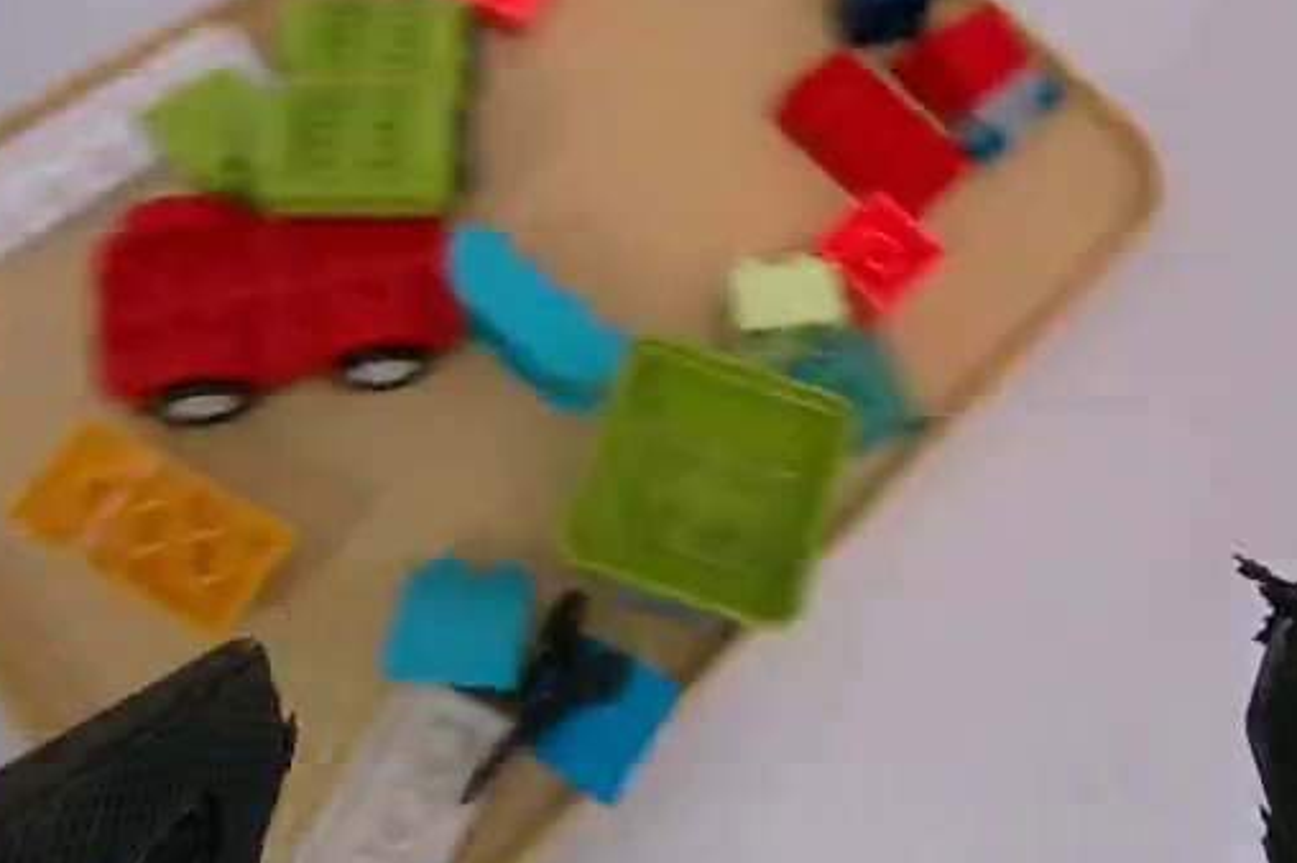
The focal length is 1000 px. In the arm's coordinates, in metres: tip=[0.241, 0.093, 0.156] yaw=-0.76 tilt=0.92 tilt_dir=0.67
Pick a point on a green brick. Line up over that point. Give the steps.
Green brick: at (363, 103)
Going straight down, the gripper lands at: (647, 758)
Offset right in the image: about -0.092 m
Offset up in the image: about 0.176 m
Image right, in the arm's axes = (cos(yaw), sin(yaw)) = (cos(-0.76), sin(-0.76)) = (0.725, -0.689)
Image up, in the arm's axes = (-sin(yaw), cos(yaw)) = (0.689, 0.725)
Move = offset right * image right + offset up * image up = -0.092 * (0.725, -0.689) + 0.176 * (0.689, 0.725) = (0.055, 0.191) m
New position = tip + move = (0.241, 0.093) + (0.055, 0.191) = (0.296, 0.284) m
Length of the move = sqrt(0.055^2 + 0.191^2) = 0.199 m
Lined up before moving (within 0.02 m)? 0.199 >= 0.02, so no
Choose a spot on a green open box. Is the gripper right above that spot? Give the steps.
Green open box: at (708, 481)
Going straight down, the gripper lands at: (647, 758)
Offset right in the image: about 0.014 m
Offset up in the image: about 0.071 m
Image right, in the arm's axes = (cos(yaw), sin(yaw)) = (cos(-0.76), sin(-0.76)) = (0.725, -0.689)
Image up, in the arm's axes = (-sin(yaw), cos(yaw)) = (0.689, 0.725)
Move = offset right * image right + offset up * image up = 0.014 * (0.725, -0.689) + 0.071 * (0.689, 0.725) = (0.059, 0.042) m
New position = tip + move = (0.241, 0.093) + (0.059, 0.042) = (0.300, 0.135) m
Length of the move = sqrt(0.059^2 + 0.042^2) = 0.072 m
Lined up (within 0.02 m)? 0.072 >= 0.02, so no
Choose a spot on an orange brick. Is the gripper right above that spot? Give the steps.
Orange brick: at (154, 524)
Going straight down, the gripper lands at: (647, 758)
Offset right in the image: about -0.128 m
Offset up in the image: about 0.053 m
Image right, in the arm's axes = (cos(yaw), sin(yaw)) = (cos(-0.76), sin(-0.76)) = (0.725, -0.689)
Image up, in the arm's axes = (-sin(yaw), cos(yaw)) = (0.689, 0.725)
Move = offset right * image right + offset up * image up = -0.128 * (0.725, -0.689) + 0.053 * (0.689, 0.725) = (-0.056, 0.127) m
New position = tip + move = (0.241, 0.093) + (-0.056, 0.127) = (0.185, 0.220) m
Length of the move = sqrt((-0.056)^2 + 0.127^2) = 0.139 m
Lined up (within 0.02 m)? 0.139 >= 0.02, so no
